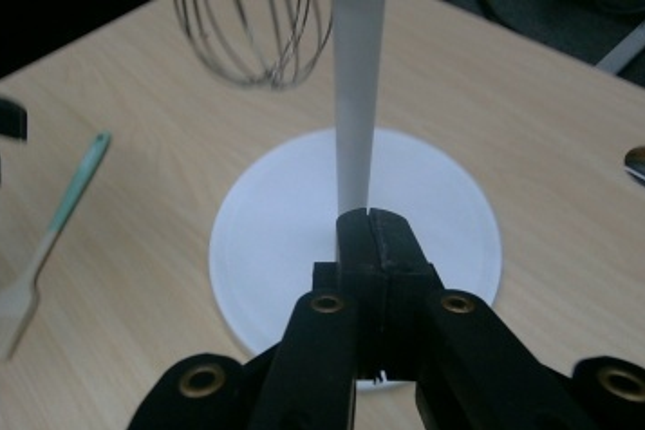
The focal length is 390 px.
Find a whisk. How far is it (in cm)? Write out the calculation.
Location: (259, 40)
Endpoints: (192, 45), (324, 45)
Size in the image = 324 - 192 = 132 px
Physical size ≈ 14.8 cm
Distance = focal length × physical size / size in the image = 390 × 14.8 / 132 = 43.7 cm
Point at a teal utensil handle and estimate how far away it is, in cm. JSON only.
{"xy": [93, 156], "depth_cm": 34.9}
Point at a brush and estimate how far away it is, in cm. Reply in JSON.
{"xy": [0, 327], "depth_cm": 26.9}
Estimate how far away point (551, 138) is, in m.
0.34
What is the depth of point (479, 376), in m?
0.05
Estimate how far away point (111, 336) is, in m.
0.27
